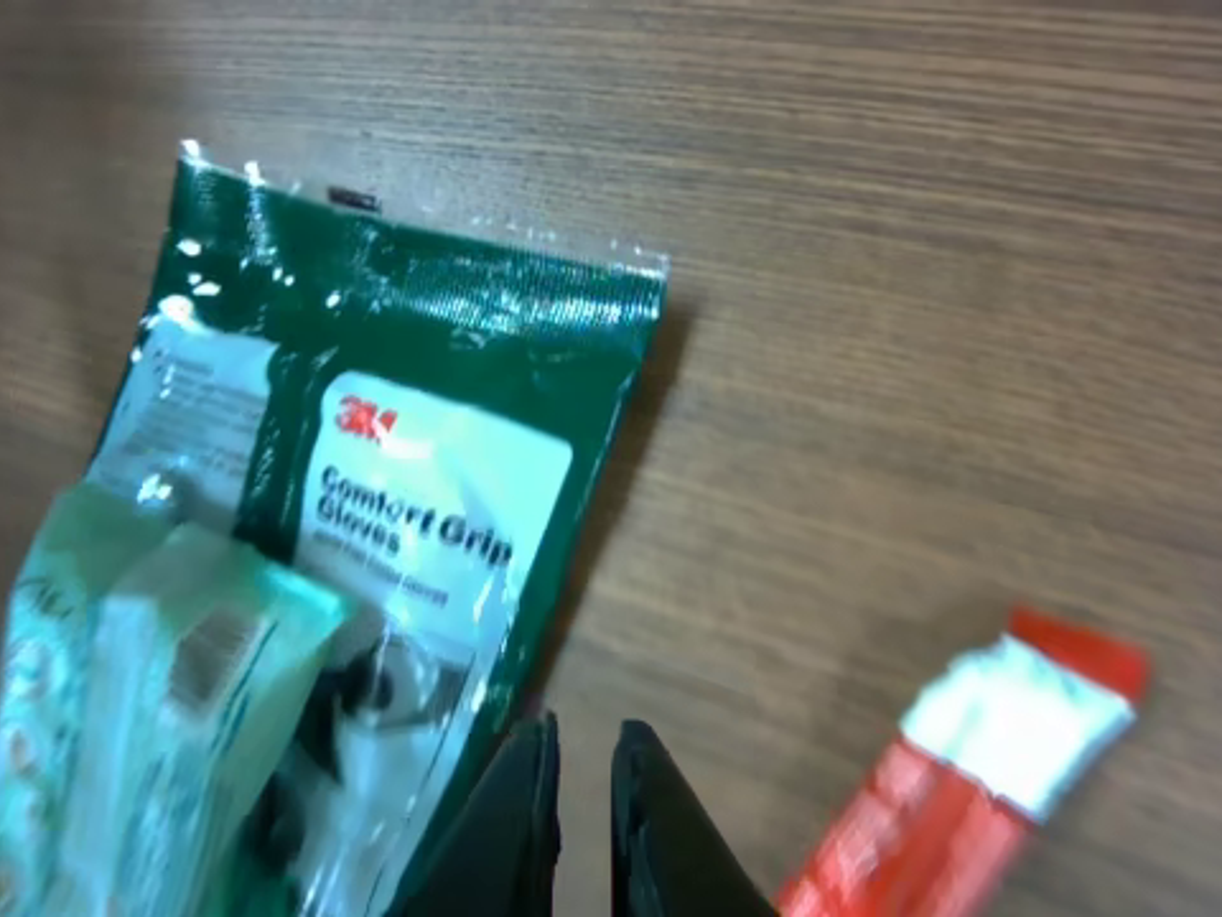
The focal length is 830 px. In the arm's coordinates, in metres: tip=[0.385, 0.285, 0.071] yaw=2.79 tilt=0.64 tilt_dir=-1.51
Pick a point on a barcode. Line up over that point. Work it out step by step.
Barcode: at (215, 648)
Where the gripper would land: (694, 683)
Gap right in the image ~ -0.094 m
Gap up in the image ~ 0.006 m
Image right, in the arm's axes = (cos(yaw), sin(yaw)) = (cos(2.79), sin(2.79)) = (-0.939, 0.344)
Image up, in the arm's axes = (-sin(yaw), cos(yaw)) = (-0.344, -0.939)
Move = gap right * image right + gap up * image up = -0.094 * (-0.939, 0.344) + 0.006 * (-0.344, -0.939) = (0.086, -0.038) m
New position = tip + move = (0.385, 0.285) + (0.086, -0.038) = (0.471, 0.247) m
Distance to move = sqrt(0.086**2 + (-0.038)**2) = 0.094 m
Lined up before the move (within 0.02 m)? 0.094 >= 0.02, so no
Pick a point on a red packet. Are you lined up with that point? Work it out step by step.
Red packet: at (1011, 722)
Where the gripper would land: (694, 683)
Gap right in the image ~ 0.057 m
Gap up in the image ~ -0.002 m
Image right, in the arm's axes = (cos(yaw), sin(yaw)) = (cos(2.79), sin(2.79)) = (-0.939, 0.344)
Image up, in the arm's axes = (-sin(yaw), cos(yaw)) = (-0.344, -0.939)
Move = gap right * image right + gap up * image up = 0.057 * (-0.939, 0.344) + (-0.002) * (-0.344, -0.939) = (-0.053, 0.021) m
New position = tip + move = (0.385, 0.285) + (-0.053, 0.021) = (0.332, 0.306) m
Distance to move = sqrt((-0.053)**2 + 0.021**2) = 0.057 m
Lined up (within 0.02 m)? 0.057 >= 0.02, so no
